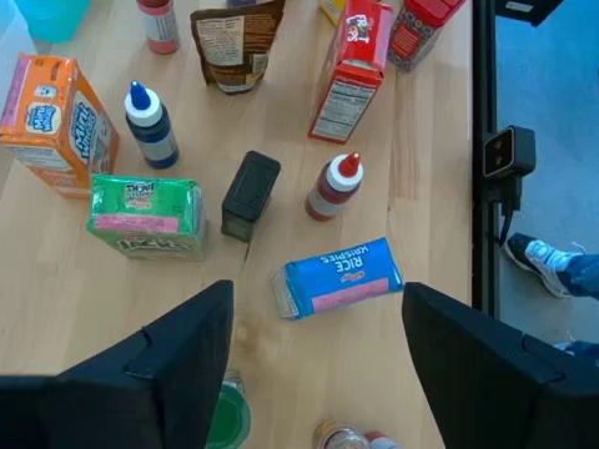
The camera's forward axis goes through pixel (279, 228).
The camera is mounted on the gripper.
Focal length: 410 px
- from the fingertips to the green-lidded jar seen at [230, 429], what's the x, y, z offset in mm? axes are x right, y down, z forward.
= (-41, 108, 144)
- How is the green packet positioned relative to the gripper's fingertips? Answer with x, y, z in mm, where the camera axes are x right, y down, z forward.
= (-98, -31, 157)
